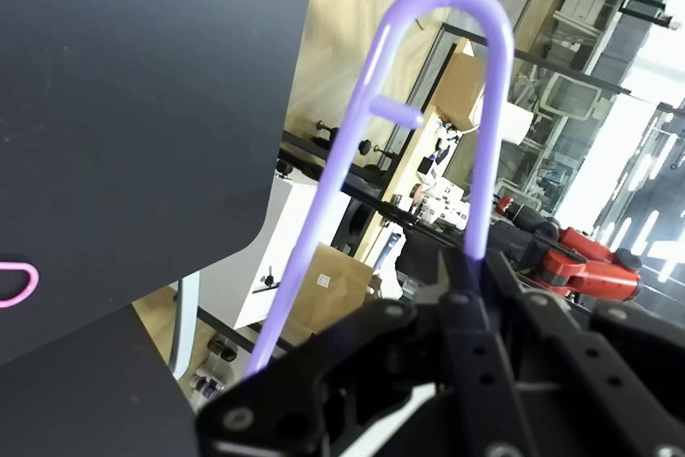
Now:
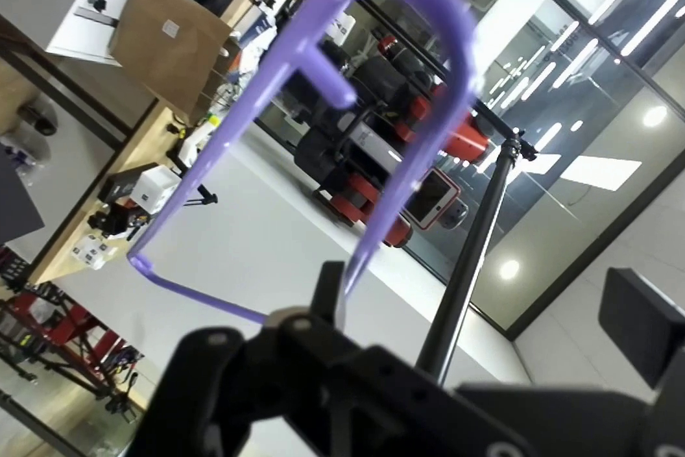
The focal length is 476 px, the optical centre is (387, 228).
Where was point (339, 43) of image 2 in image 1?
[461, 227]
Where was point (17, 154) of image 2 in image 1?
[209, 383]
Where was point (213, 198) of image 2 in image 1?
hidden
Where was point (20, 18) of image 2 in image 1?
[213, 307]
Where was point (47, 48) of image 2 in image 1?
[235, 325]
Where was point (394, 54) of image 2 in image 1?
[513, 213]
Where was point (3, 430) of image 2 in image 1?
out of view
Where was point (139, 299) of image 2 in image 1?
out of view
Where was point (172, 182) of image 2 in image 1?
hidden
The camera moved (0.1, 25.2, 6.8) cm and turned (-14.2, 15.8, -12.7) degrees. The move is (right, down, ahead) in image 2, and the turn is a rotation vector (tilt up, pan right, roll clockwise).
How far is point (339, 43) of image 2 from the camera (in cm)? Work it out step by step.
In image 1: (461, 227)
Lens distortion: small
Without the rotation = (461, 227) rotated by (14.2, -15.8, 12.7) degrees = (341, 109)
Parallax in y = 109 - 43 = 66 px
Pixels from centre = 109 - 228 = -119 px
Depth = (focal length * move down - pixels from centre * move ahead) / parallax = (476 * 25.2 - (-119) * 6.8) / 66 = (11995.2 - (-809.2)) / 66 = 12804.4 / 66 = 194.0 cm
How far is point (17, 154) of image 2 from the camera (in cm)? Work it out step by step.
In image 1: (209, 383)
Lens distortion: small
Without the rotation = (209, 383) rotated by (14.2, -15.8, 12.7) degrees = (28, 212)
Parallax in y = 212 - 154 = 58 px
Pixels from centre = 212 - 228 = -16 px
Depth = (focal length * move down - pixels from centre * move ahead) / parallax = (476 * 25.2 - (-16) * 6.8) / 58 = (11995.2 - (-108.8)) / 58 = 12104 / 58 = 208.7 cm
